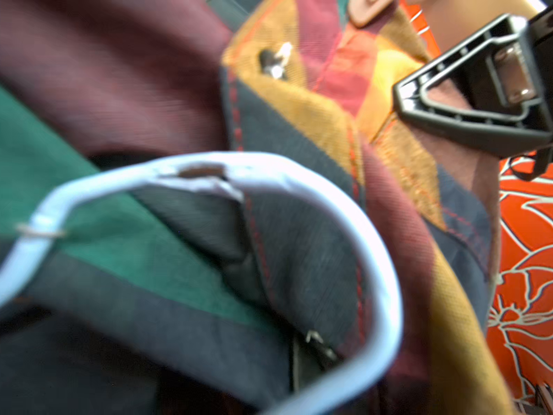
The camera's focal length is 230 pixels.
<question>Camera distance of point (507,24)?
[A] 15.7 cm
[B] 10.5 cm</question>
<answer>B</answer>
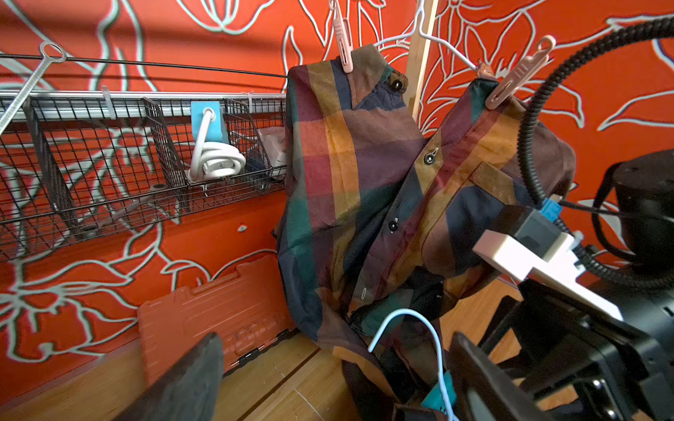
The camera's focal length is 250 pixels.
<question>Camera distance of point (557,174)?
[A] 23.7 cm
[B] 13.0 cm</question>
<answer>A</answer>
